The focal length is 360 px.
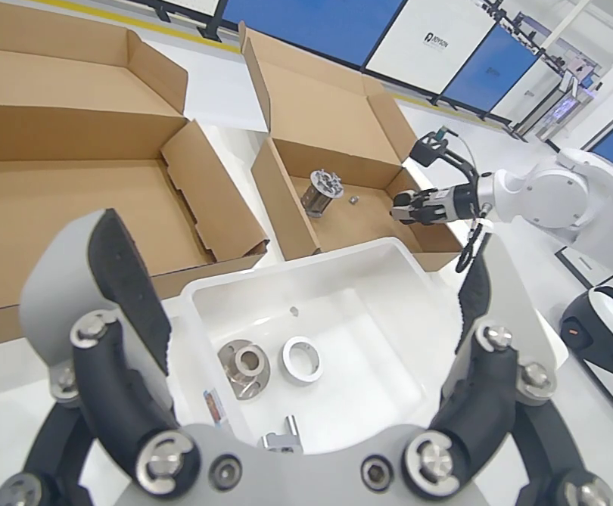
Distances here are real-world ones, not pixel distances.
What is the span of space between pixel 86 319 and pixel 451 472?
82 millimetres

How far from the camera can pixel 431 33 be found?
2262mm

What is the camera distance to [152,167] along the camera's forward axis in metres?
0.471

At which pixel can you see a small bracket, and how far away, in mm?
[282, 436], 335 mm

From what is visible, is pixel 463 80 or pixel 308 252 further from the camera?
pixel 463 80

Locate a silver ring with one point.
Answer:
(303, 359)

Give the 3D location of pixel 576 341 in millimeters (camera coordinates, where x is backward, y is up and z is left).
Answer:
(-1785, -429, -1300)

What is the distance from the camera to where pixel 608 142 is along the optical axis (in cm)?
385.2

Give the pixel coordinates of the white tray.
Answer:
(399,274)

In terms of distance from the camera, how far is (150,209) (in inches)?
17.01

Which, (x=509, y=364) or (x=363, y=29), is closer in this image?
(x=509, y=364)

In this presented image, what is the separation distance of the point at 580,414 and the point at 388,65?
86.08 inches

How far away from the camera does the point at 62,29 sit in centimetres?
45.8

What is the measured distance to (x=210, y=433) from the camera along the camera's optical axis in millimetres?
70

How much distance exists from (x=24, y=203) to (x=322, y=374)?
14.39 inches

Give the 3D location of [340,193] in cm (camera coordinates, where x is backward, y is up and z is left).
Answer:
(-54.7, 9.0, -5.1)

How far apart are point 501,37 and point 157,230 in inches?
124.36

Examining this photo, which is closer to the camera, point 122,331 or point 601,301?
point 122,331

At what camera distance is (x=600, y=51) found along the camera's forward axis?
3810 mm

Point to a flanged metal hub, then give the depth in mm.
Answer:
(242, 369), 350 mm

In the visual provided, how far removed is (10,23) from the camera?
16.45 inches
